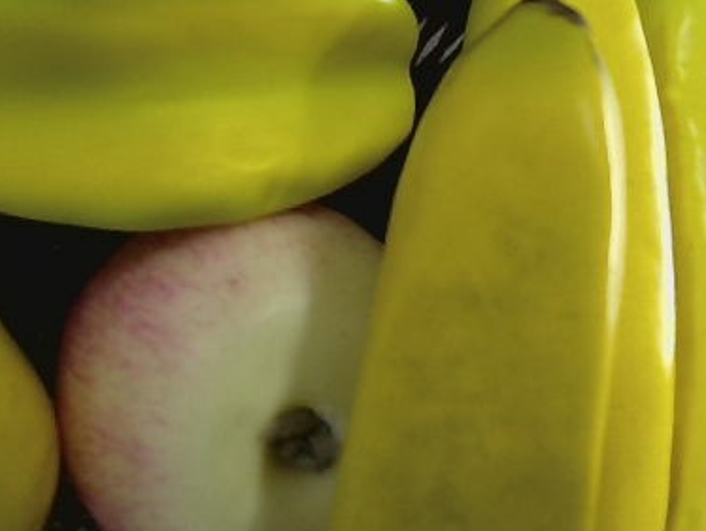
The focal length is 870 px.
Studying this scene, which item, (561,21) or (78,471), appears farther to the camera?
(78,471)

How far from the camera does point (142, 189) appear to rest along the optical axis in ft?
0.48

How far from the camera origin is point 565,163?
4.89 inches

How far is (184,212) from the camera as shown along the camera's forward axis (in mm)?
150

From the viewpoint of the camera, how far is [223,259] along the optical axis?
0.501 ft

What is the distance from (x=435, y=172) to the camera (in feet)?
0.43

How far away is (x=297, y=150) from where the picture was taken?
0.518 feet

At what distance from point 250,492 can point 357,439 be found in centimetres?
2.8

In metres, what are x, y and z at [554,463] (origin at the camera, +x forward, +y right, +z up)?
(0.122, 0.028, -0.027)

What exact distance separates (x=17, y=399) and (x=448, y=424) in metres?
0.07

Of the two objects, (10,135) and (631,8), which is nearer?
(10,135)

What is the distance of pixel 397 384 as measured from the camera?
128 millimetres

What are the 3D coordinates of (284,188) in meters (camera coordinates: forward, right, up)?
(0.158, -0.013, 0.014)

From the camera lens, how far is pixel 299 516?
0.15 meters

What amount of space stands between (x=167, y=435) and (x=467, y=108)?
2.82 inches

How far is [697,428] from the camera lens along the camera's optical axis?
0.16 metres

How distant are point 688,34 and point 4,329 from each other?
5.63 inches

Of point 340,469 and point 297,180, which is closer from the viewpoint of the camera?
point 340,469

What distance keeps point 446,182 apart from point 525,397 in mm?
33

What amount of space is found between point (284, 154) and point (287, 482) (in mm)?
57

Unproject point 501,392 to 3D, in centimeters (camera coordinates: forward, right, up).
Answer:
(12.3, 2.1, -1.8)
